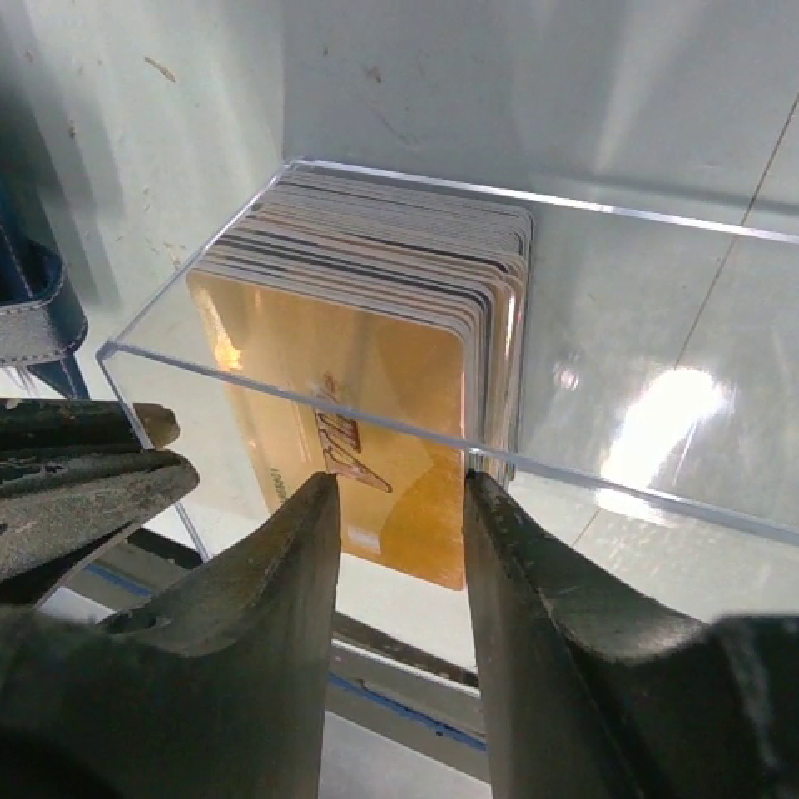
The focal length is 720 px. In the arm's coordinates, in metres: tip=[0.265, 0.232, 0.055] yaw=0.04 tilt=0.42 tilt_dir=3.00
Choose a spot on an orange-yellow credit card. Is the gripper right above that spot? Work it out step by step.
Orange-yellow credit card: pixel (340, 353)
Where the gripper would land: (399, 485)
Offset right in the image ≈ -0.011 m
Offset up in the image ≈ 0.033 m
Image right, in the arm's axes = (cos(yaw), sin(yaw)) = (cos(0.04), sin(0.04)) = (0.999, 0.040)
Image up, in the arm's axes = (-sin(yaw), cos(yaw)) = (-0.040, 0.999)
Move = offset right · image right + offset up · image up = -0.011 · (0.999, 0.040) + 0.033 · (-0.040, 0.999) = (-0.012, 0.033) m
New position = tip + move = (0.265, 0.232) + (-0.012, 0.033) = (0.253, 0.265) m
Length of the move = √((-0.012)² + 0.033²) = 0.035 m
Lined up (within 0.02 m)? 0.035 ≥ 0.02, so no
